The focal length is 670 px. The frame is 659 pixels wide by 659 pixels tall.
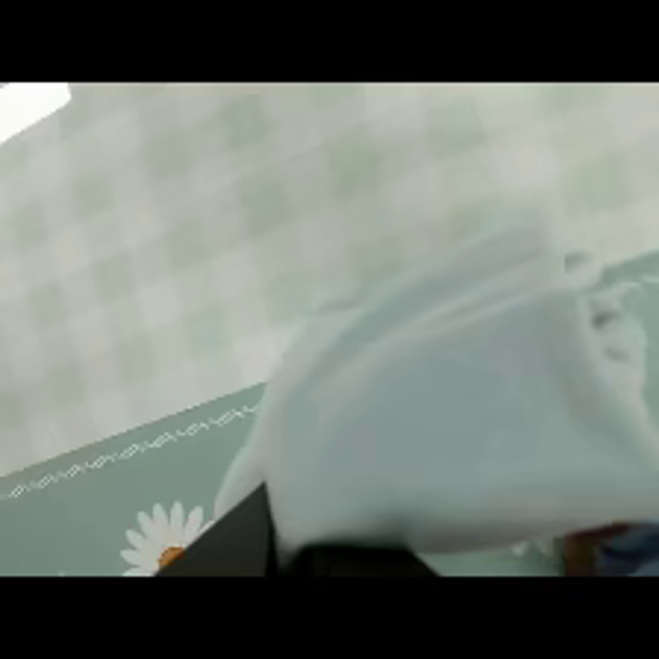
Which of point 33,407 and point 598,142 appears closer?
point 598,142

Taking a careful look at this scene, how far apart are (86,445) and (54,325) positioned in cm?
12.2

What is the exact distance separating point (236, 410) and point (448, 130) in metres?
0.287

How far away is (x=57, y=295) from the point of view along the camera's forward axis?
0.655 metres

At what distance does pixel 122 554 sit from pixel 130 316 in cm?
22.7

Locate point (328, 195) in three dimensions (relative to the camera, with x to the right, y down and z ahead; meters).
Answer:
(0.034, -0.140, 0.553)

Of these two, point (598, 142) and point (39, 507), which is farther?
point (39, 507)

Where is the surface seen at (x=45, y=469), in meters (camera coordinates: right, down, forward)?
(-0.239, 0.102, 0.670)

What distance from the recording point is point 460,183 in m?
0.514

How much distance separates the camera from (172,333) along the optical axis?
0.615 metres

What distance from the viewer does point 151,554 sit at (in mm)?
630

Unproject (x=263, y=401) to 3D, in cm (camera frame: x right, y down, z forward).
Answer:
(-2.0, 3.1, 58.4)

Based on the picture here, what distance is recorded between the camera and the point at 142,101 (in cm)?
61.1

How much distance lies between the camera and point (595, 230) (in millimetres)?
483

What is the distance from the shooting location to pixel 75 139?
0.639 meters

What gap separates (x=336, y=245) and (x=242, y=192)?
0.097 metres

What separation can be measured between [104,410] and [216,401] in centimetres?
11.8

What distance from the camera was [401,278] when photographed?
532 millimetres

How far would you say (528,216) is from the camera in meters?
0.498

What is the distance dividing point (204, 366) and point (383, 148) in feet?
0.786

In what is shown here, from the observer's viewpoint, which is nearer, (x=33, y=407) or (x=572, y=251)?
(x=572, y=251)
